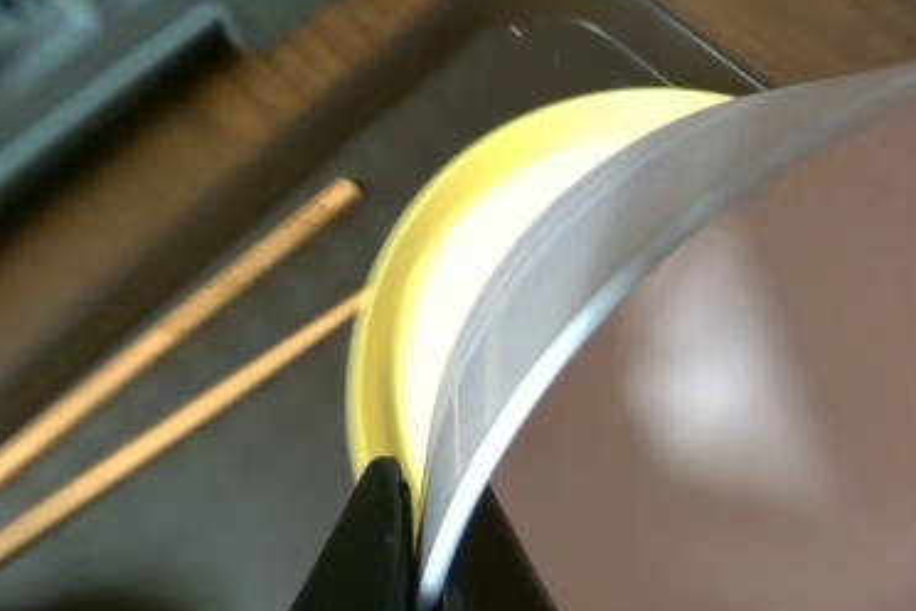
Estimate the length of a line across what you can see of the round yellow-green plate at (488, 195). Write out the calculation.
Actual size ~ 13.3 cm
Opposite edges: (350, 439), (612, 91)
Size in pixels = sqrt((612 - 350)**2 + (439 - 91)**2) = 436 px
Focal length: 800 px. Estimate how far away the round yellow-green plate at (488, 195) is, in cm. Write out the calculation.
Distance = focal length * actual size / size in pixels = 800 * 13.3 / 436 = 24.4 cm
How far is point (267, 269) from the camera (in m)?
0.252
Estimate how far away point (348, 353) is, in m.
0.241
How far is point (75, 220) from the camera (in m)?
0.261
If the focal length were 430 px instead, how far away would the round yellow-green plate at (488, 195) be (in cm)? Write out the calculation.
Distance = focal length * actual size / size in pixels = 430 * 13.3 / 436 = 13.1 cm
